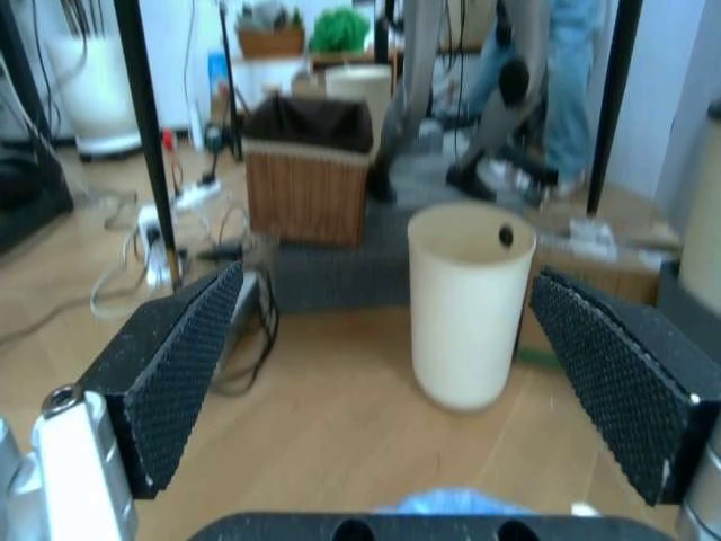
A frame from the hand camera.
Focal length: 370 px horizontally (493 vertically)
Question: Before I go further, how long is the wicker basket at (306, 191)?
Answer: 290 mm

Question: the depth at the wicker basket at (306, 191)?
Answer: 912 mm

